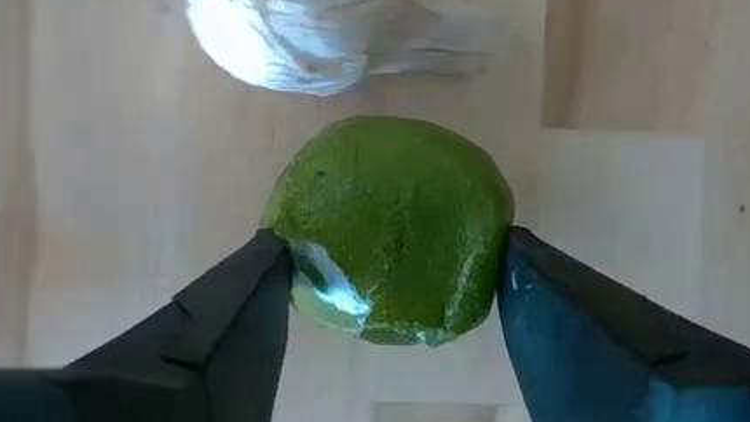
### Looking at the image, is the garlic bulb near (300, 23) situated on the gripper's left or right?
That's left.

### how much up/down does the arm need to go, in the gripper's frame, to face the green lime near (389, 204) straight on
Moving 15 millimeters up aligns it.

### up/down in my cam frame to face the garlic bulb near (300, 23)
It has to go up to point at the garlic bulb near (300, 23).

